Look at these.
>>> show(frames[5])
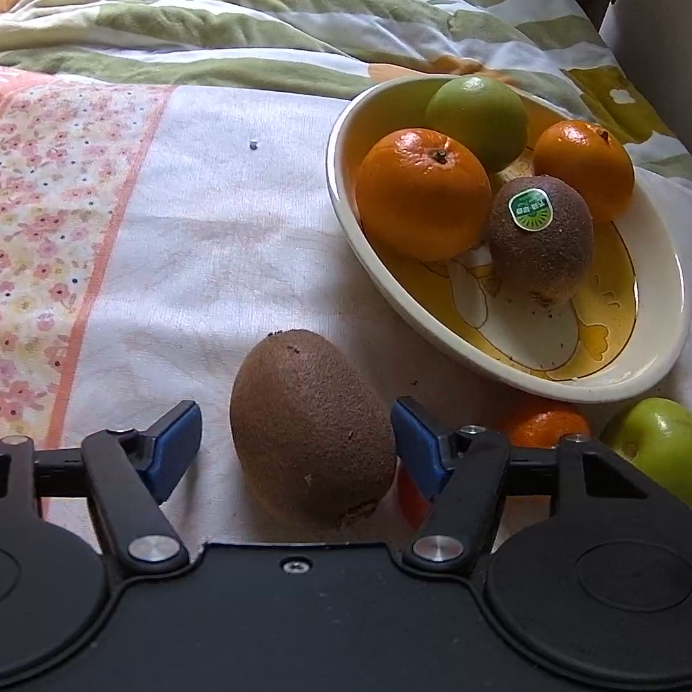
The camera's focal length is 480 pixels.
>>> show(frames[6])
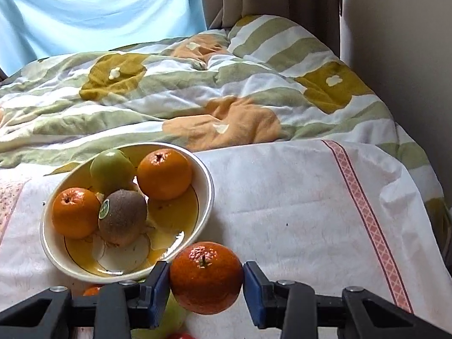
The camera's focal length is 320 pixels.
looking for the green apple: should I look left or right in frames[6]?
left
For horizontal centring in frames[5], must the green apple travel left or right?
left
